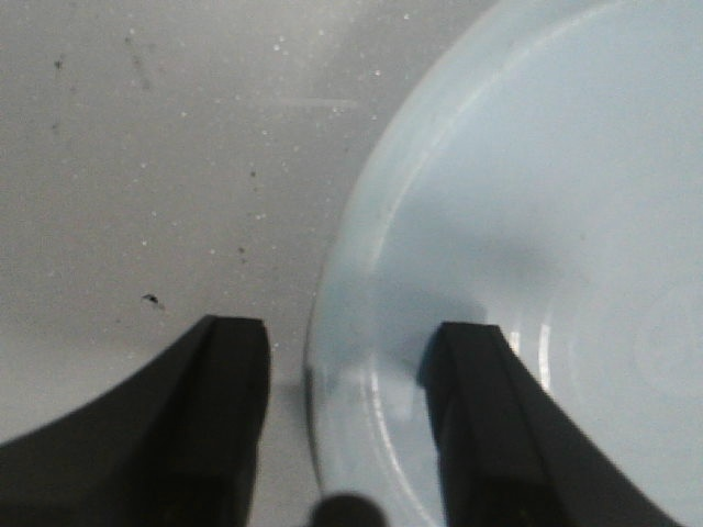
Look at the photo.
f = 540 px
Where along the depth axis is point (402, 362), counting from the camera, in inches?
4.8 in.

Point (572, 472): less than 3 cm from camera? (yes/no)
No.

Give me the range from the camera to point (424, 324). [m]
0.120 m.

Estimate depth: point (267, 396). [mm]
113 mm.

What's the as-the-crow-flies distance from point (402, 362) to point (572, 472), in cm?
5.2 cm.

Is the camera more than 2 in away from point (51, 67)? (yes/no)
Yes.

